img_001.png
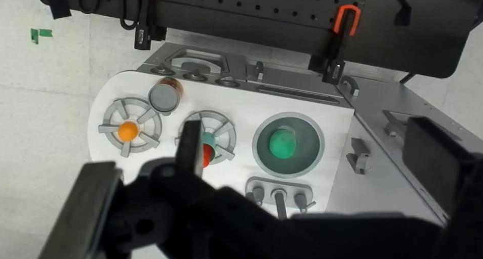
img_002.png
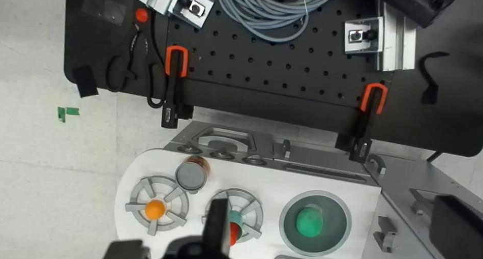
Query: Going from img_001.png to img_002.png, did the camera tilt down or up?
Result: up
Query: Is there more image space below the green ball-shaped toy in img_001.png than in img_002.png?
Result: yes
